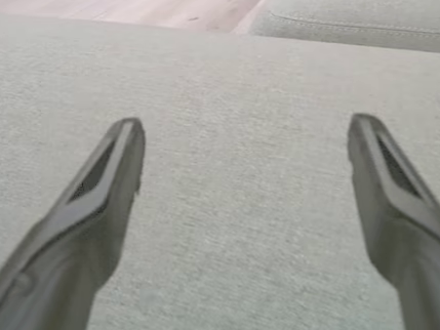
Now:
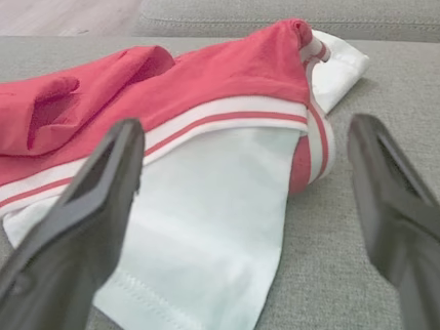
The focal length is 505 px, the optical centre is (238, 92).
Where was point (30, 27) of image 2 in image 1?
[143, 10]
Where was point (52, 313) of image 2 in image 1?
on the gripper
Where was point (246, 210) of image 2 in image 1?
out of view
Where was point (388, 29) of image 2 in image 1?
out of view
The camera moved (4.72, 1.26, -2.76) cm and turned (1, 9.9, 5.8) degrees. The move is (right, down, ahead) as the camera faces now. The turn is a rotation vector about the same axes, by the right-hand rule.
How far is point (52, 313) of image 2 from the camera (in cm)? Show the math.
Same point in image 1: it moves with the camera, so can't triangulate
Estimated depth: about 6.7 cm
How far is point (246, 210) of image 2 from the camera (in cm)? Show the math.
Same point in image 1: out of view, so can't triangulate
Estimated depth: about 23.0 cm
